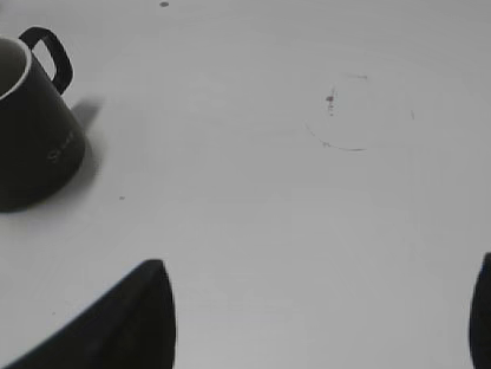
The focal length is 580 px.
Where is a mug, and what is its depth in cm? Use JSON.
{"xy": [18, 140], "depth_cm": 36.0}
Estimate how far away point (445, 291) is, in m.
0.360
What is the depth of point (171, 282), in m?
0.367
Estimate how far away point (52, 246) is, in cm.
38.6
